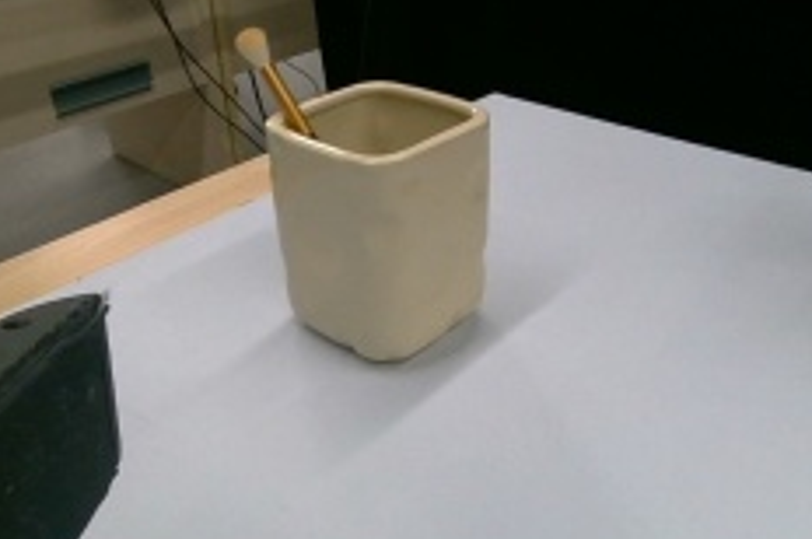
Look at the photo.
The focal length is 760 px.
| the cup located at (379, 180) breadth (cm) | 9 |
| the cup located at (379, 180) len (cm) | 14 |
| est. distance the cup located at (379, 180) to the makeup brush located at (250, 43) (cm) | 9 |
